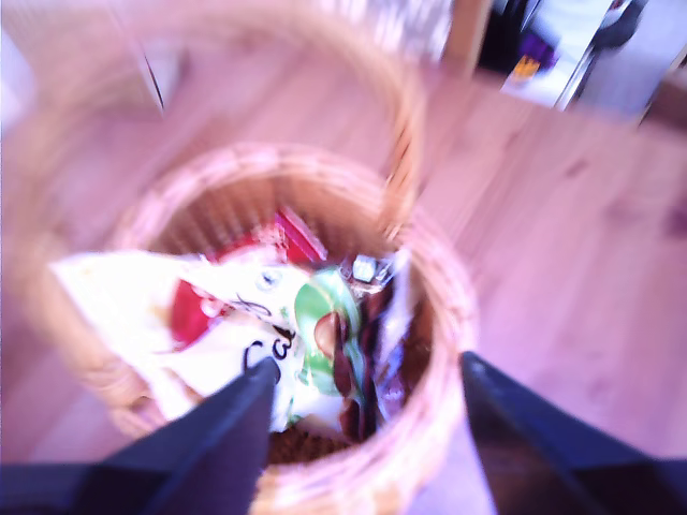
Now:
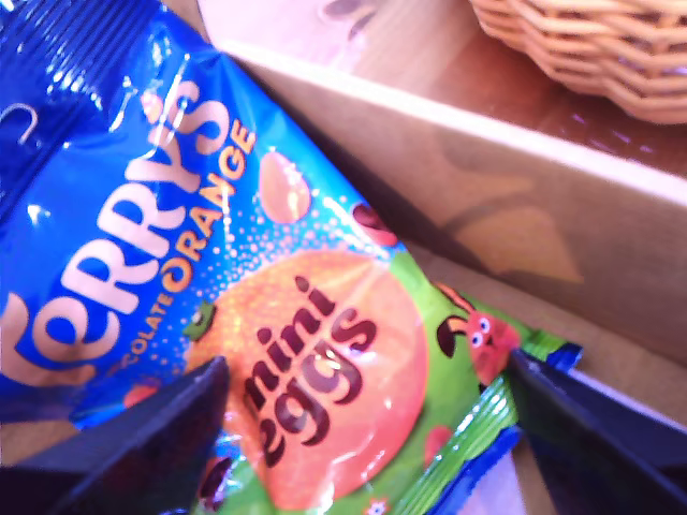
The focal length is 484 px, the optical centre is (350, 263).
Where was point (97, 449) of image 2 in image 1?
on the gripper
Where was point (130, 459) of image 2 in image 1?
on the gripper
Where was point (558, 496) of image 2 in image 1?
on the gripper
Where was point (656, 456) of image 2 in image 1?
on the gripper
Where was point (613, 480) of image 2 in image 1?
on the gripper
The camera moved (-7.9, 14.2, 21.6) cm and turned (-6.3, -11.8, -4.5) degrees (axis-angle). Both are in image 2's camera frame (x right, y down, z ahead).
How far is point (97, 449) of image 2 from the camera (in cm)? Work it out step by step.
In image 1: it moves with the camera, so can't triangulate
Depth ≈ 8.6 cm
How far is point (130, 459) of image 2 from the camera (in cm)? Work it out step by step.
In image 1: it moves with the camera, so can't triangulate
Depth ≈ 8.8 cm
